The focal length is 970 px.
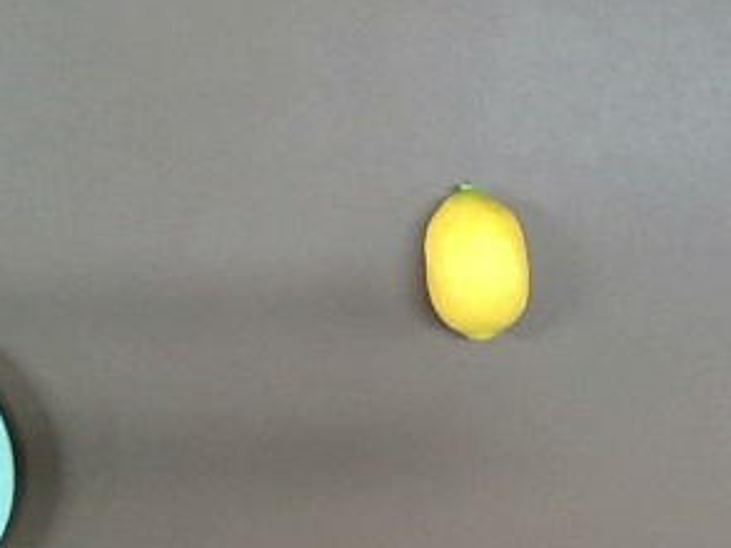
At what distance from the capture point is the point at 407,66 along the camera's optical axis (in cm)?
58.8

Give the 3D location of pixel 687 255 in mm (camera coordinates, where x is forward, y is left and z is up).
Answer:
(580, -199, 12)

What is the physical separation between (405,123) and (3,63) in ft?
0.784

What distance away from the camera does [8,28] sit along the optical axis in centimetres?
61.4

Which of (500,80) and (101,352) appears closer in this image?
(500,80)

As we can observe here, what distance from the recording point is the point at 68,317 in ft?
2.073

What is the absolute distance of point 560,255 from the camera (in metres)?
0.590

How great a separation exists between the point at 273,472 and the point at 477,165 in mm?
234

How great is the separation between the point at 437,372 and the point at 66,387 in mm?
234

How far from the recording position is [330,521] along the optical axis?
0.628m

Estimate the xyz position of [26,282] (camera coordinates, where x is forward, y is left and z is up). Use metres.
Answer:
(0.632, 0.206, -0.007)

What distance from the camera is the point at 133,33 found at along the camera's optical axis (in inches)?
23.82

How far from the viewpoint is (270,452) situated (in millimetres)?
627

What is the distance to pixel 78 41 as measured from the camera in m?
0.609

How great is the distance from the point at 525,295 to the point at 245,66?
0.707 feet

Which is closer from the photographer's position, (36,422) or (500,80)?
(500,80)

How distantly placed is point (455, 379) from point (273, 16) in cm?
24.4

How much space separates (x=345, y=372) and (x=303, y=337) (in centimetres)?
3.4

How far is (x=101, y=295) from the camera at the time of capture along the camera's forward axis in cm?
62.7

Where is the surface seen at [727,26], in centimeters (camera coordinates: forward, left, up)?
(56.1, -21.5, 14.9)

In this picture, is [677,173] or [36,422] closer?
[677,173]
